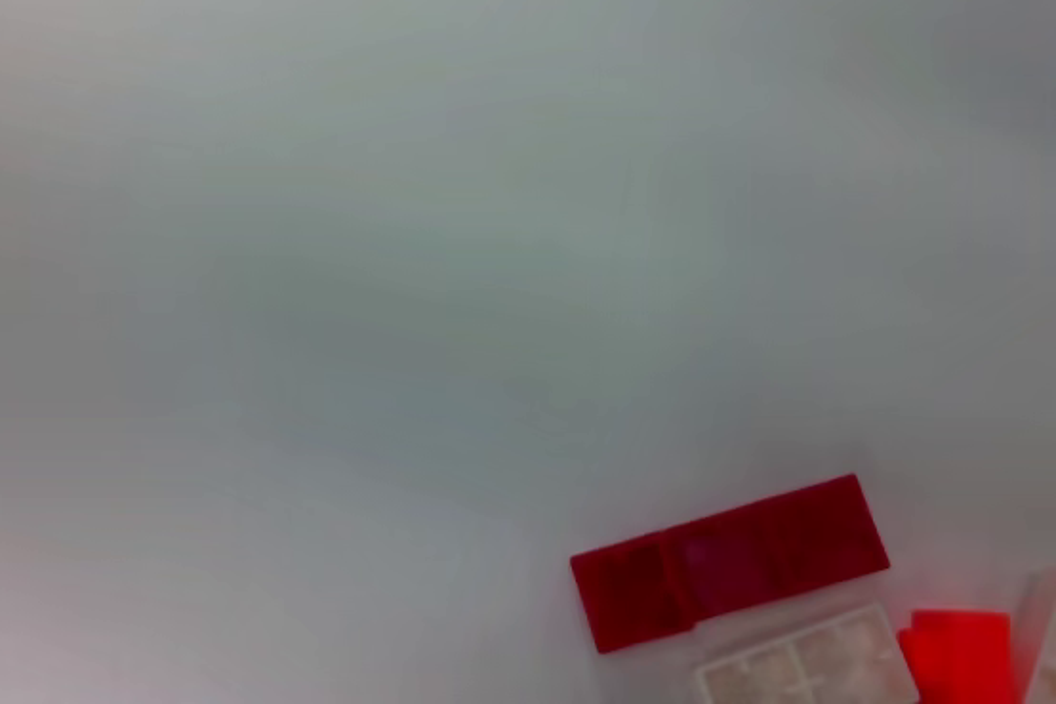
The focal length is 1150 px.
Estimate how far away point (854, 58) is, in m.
0.221
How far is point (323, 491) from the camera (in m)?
0.197
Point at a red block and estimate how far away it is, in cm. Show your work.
Pixel: (729, 559)
Edges: (584, 607), (874, 520)
Span in the image = √((874 - 584)² + (607 - 520)²) = 303 px
Real span ≈ 5.0 cm
Distance from the camera = focal length × real span / span in the image = 1150 × 5.0 / 303 = 19.0 cm
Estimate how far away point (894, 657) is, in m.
0.184
